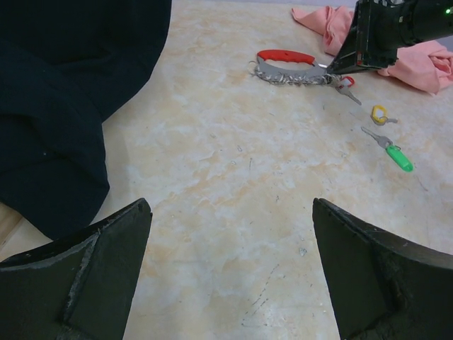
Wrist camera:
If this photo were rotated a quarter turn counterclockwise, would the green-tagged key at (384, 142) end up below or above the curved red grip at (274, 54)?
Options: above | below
above
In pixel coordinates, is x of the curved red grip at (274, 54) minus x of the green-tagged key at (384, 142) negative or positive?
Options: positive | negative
negative
